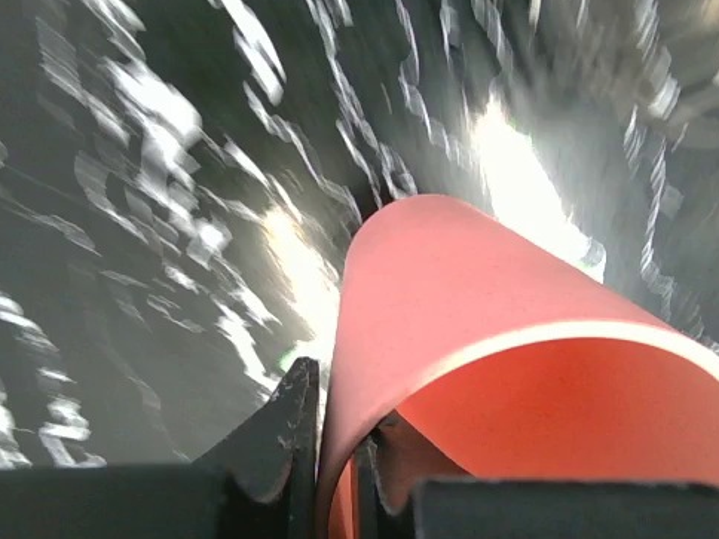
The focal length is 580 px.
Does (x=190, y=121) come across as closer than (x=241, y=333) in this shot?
Yes

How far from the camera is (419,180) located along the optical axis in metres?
0.27

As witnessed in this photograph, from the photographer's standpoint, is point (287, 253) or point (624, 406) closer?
point (624, 406)

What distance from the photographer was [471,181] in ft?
0.89

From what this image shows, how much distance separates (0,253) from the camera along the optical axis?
28.0 centimetres

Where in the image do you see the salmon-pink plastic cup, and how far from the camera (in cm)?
(539, 368), 17.3 cm

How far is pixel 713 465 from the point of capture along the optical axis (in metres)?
0.11

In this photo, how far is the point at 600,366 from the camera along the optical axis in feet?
0.50

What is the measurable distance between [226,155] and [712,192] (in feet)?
0.74

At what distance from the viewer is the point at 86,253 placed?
0.28 metres

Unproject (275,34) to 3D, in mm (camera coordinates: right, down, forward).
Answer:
(-37, -103, 257)

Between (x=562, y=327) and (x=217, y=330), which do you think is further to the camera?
(x=217, y=330)

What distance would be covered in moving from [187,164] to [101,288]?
0.08 metres

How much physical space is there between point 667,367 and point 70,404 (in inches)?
11.17

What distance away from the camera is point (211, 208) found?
0.27m

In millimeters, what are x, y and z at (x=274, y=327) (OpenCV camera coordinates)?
(-43, 29, 287)

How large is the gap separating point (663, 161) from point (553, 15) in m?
0.08

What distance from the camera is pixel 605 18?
25.4cm
